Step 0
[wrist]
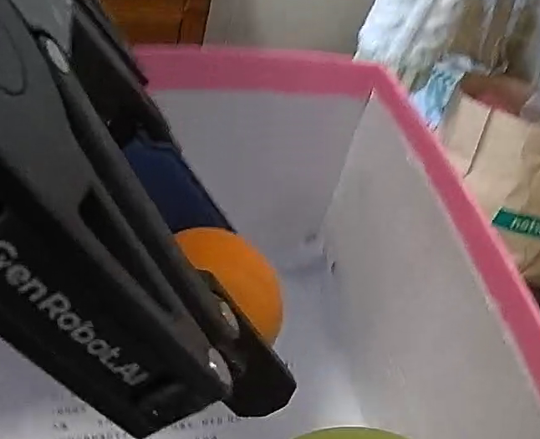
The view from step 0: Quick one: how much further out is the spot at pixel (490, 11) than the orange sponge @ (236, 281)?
Looks like 1088 millimetres.
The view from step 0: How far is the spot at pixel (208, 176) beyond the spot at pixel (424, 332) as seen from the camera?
Estimated 53 millimetres.
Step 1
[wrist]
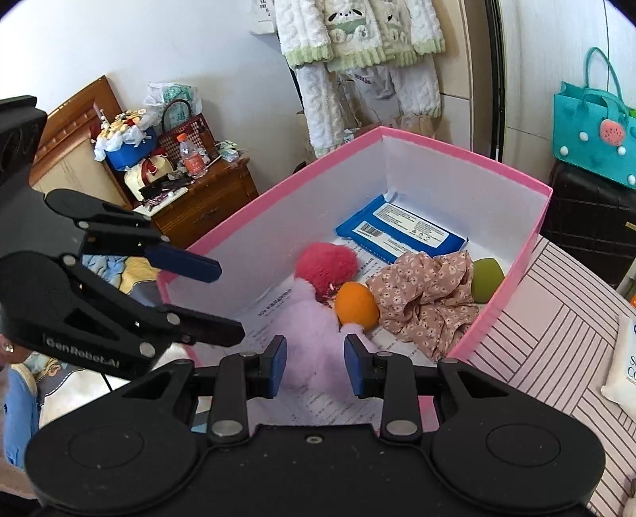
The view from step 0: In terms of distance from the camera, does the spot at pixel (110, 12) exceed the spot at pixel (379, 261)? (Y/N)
Y
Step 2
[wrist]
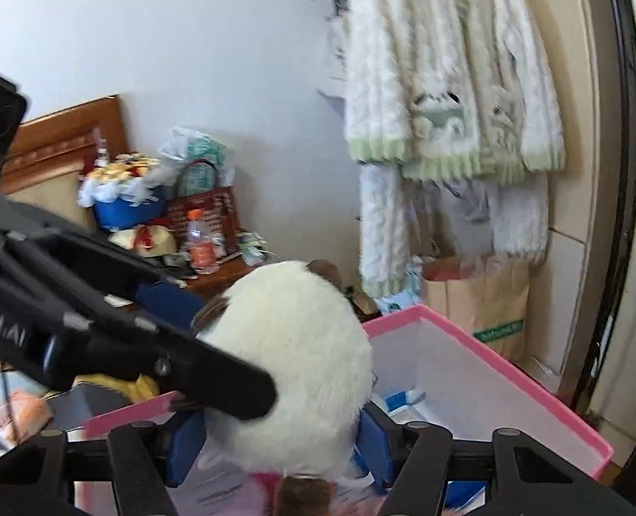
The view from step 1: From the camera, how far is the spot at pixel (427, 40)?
Estimated at 677 millimetres.
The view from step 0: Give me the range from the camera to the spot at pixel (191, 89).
I'd estimate 210 millimetres.
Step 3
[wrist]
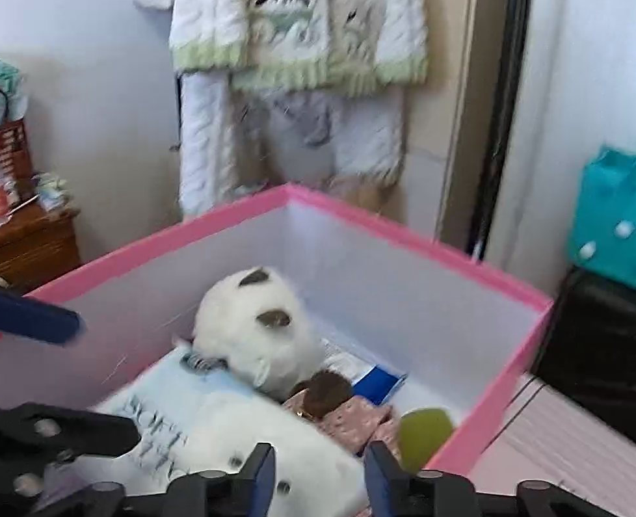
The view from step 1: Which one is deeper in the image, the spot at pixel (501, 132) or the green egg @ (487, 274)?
It's the spot at pixel (501, 132).
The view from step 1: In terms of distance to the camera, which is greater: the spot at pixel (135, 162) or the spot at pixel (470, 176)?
The spot at pixel (135, 162), by depth.
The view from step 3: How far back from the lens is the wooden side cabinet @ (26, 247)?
It's 887 millimetres away.
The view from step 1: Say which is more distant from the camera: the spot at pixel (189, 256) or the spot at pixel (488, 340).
The spot at pixel (488, 340), by depth.
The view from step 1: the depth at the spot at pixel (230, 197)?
Its depth is about 1011 millimetres.
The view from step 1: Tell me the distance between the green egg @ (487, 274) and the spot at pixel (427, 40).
About 907 millimetres, straight-line.
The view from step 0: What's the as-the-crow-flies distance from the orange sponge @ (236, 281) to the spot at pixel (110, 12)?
That's roughly 868 millimetres.
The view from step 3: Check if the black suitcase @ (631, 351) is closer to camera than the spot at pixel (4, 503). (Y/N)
N
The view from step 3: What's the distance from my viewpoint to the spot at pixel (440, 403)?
It's 311 millimetres away.
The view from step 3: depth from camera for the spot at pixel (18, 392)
I'd say 228 millimetres.
